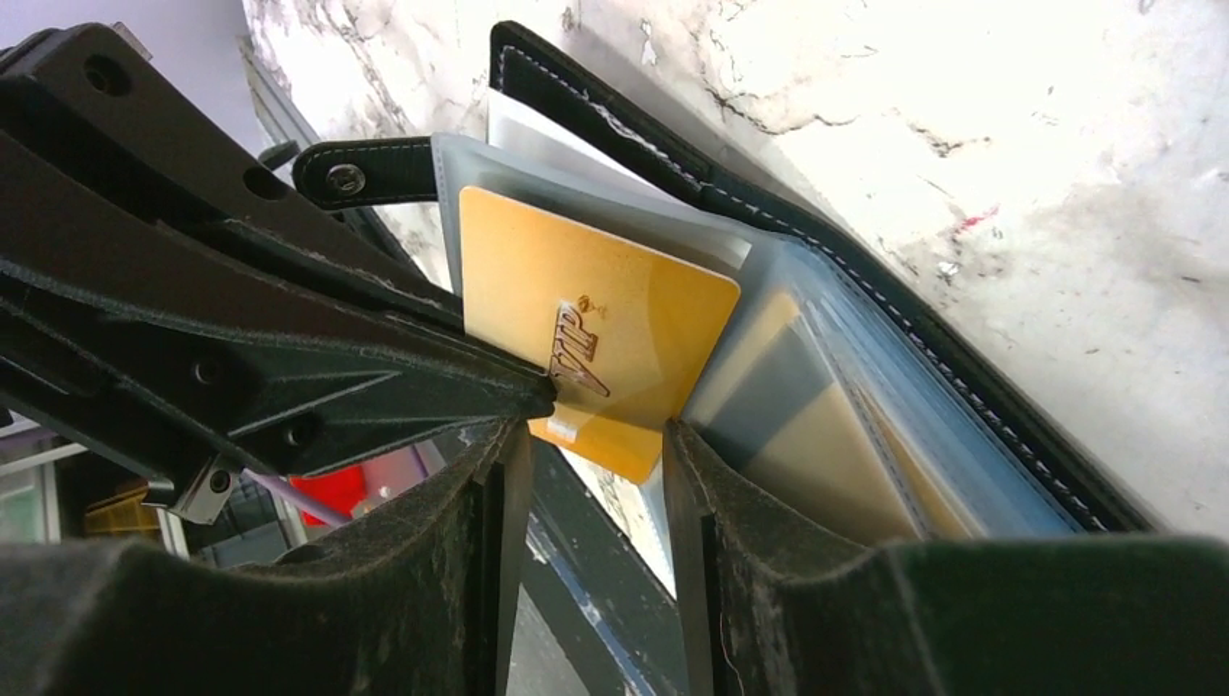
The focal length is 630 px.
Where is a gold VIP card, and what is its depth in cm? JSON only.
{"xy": [586, 303], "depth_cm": 12.6}
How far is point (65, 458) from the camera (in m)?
2.211
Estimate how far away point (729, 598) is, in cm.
6.2
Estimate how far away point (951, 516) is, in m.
0.089
